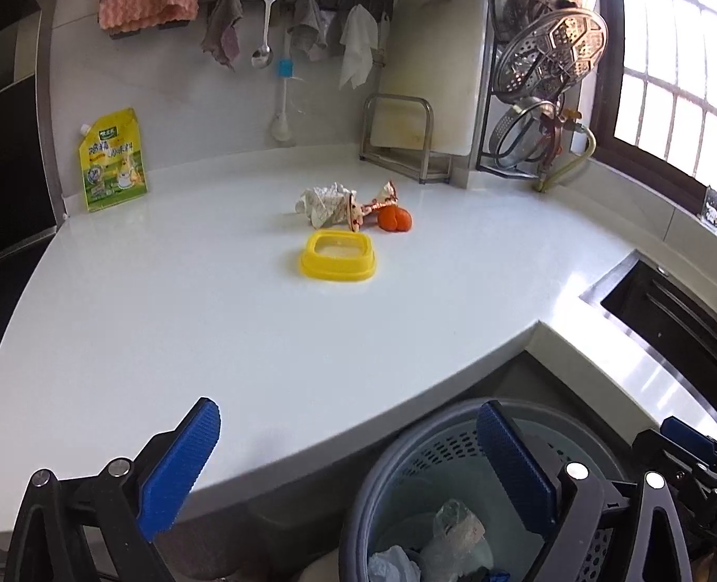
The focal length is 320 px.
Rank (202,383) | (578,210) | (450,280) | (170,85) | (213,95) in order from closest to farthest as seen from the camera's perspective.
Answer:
(202,383) → (450,280) → (170,85) → (213,95) → (578,210)

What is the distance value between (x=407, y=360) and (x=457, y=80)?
51.6cm

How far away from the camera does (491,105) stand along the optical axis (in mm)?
516

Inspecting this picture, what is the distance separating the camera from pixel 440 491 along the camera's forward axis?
1.070ft

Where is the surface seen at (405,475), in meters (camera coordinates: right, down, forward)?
(0.045, 0.170, 0.261)

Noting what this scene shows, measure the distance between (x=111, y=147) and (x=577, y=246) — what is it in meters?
0.831

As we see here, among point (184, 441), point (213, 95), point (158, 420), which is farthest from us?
point (213, 95)

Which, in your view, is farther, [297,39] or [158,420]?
[297,39]

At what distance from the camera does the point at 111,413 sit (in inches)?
5.62

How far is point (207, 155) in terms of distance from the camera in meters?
0.550

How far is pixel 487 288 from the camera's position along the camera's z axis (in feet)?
0.968

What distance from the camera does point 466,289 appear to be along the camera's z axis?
0.950ft

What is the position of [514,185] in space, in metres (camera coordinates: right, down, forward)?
(0.376, -0.260, 0.686)

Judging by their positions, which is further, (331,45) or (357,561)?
(331,45)

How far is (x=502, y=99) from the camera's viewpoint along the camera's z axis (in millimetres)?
504

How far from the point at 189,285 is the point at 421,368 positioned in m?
0.207

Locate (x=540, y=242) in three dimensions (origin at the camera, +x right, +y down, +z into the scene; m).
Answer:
(0.273, -0.077, 0.423)

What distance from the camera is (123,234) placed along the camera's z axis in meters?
0.346

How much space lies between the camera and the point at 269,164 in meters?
0.624

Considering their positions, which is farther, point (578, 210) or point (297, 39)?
point (578, 210)

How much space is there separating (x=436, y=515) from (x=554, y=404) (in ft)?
0.708

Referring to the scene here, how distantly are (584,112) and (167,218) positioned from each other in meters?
0.968

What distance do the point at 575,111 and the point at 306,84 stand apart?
2.156 ft
